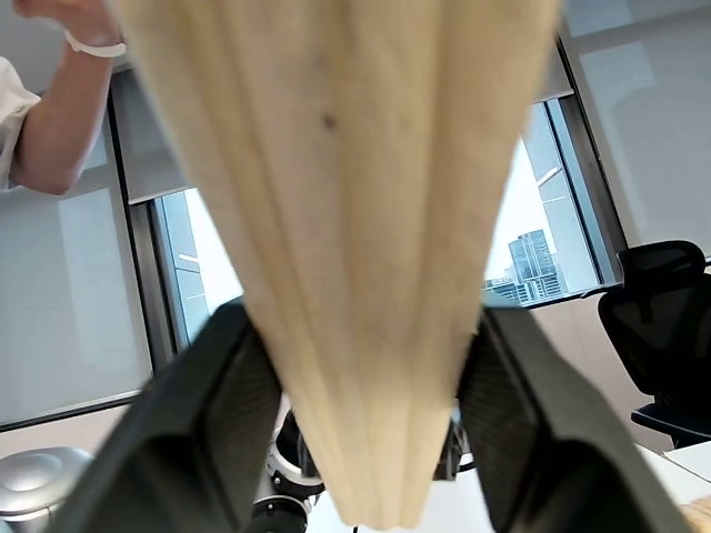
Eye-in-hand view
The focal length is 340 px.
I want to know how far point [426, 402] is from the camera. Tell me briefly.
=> About 0.080 metres from the camera.
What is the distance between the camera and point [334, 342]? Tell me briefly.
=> Close to 0.067 metres.
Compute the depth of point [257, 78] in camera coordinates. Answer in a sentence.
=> The depth is 0.041 metres.
